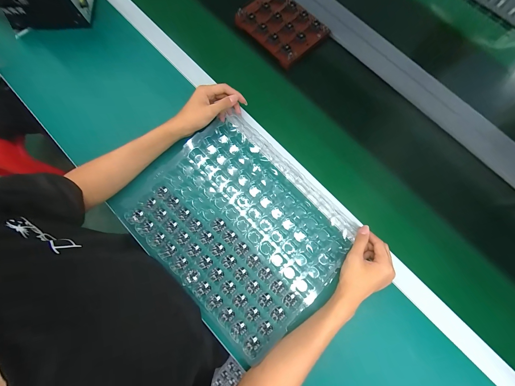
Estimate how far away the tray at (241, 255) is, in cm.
41.2
